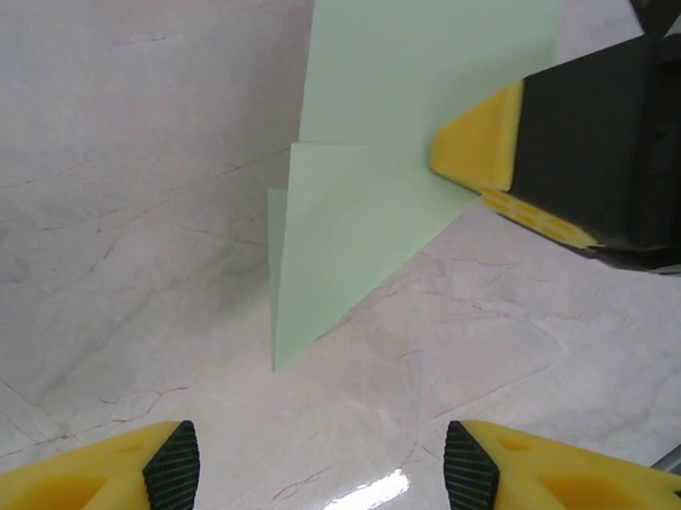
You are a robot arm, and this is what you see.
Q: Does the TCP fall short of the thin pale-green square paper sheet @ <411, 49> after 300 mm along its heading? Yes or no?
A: no
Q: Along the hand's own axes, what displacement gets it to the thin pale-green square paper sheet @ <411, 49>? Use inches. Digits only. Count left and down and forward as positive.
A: (-1.4, -2.7, 5.2)
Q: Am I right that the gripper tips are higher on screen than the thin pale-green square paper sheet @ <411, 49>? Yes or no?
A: no
